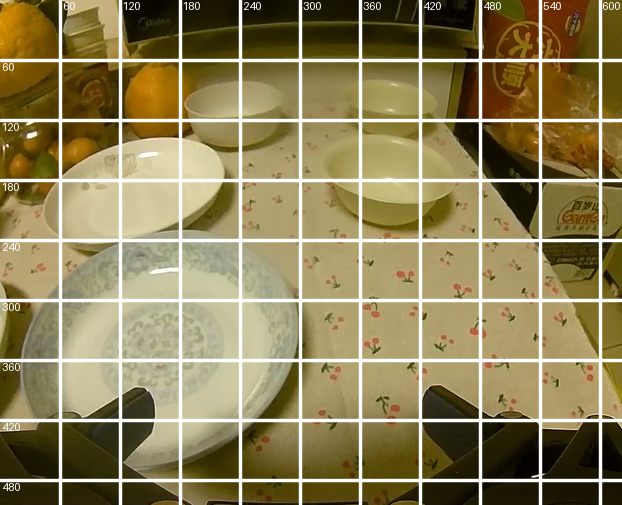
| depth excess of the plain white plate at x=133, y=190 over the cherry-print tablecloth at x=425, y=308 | 0.101 m |
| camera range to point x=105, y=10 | 0.446 m |
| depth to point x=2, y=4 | 0.262 m |
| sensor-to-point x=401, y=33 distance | 0.523 m |
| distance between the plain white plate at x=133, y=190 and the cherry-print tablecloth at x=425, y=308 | 0.294 m |
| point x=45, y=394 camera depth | 0.201 m |
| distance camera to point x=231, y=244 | 0.284 m |
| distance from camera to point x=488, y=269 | 0.307 m |
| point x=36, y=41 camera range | 0.285 m |
